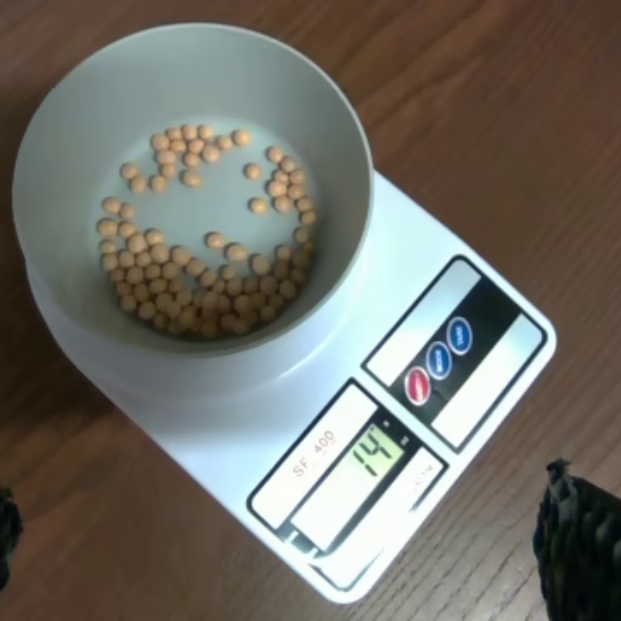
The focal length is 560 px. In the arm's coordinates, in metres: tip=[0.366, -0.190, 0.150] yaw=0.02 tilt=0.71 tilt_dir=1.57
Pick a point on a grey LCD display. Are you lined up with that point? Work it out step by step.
Grey LCD display: pixel (370, 452)
Going straight down, the gripper lands at: (270, 478)
Error right in the image ~ 0.040 m
Error up in the image ~ 0.010 m
Image right, in the arm's axes = (cos(yaw), sin(yaw)) = (cos(0.02), sin(0.02)) = (1.000, 0.020)
Image up, in the arm's axes = (-sin(yaw), cos(yaw)) = (-0.020, 1.000)
Move = error right * image right + error up * image up = 0.040 * (1.000, 0.020) + 0.010 * (-0.020, 1.000) = (0.040, 0.011) m
Target = tip + move = (0.366, -0.190) + (0.040, 0.011) = (0.406, -0.179) m
Length of the move = sqrt(0.040**2 + 0.011**2) = 0.041 m
Lined up (within 0.02 m)? 0.041 >= 0.02, so no
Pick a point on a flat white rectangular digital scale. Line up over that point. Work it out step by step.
Flat white rectangular digital scale: pixel (223, 430)
Going straight down, the gripper lands at: (270, 478)
Error right in the image ~ -0.020 m
Error up in the image ~ 0.018 m
Image right, in the arm's axes = (cos(yaw), sin(yaw)) = (cos(0.02), sin(0.02)) = (1.000, 0.020)
Image up, in the arm's axes = (-sin(yaw), cos(yaw)) = (-0.020, 1.000)
Move = error right * image right + error up * image up = -0.020 * (1.000, 0.020) + 0.018 * (-0.020, 1.000) = (-0.020, 0.018) m
Target = tip + move = (0.366, -0.190) + (-0.020, 0.018) = (0.346, -0.172) m
Length of the move = sqrt((-0.020)**2 + 0.018**2) = 0.027 m
Lined up before moving (within 0.02 m)? 0.027 >= 0.02, so no
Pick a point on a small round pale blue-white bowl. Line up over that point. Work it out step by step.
Small round pale blue-white bowl: pixel (68, 119)
Going straight down, the gripper lands at: (270, 478)
Error right in the image ~ -0.075 m
Error up in the image ~ 0.125 m
Image right, in the arm's axes = (cos(yaw), sin(yaw)) = (cos(0.02), sin(0.02)) = (1.000, 0.020)
Image up, in the arm's axes = (-sin(yaw), cos(yaw)) = (-0.020, 1.000)
Move = error right * image right + error up * image up = -0.075 * (1.000, 0.020) + 0.125 * (-0.020, 1.000) = (-0.077, 0.123) m
Target = tip + move = (0.366, -0.190) + (-0.077, 0.123) = (0.289, -0.067) m
Length of the move = sqrt((-0.077)**2 + 0.123**2) = 0.145 m
Lined up before moving (within 0.02 m)? 0.145 >= 0.02, so no
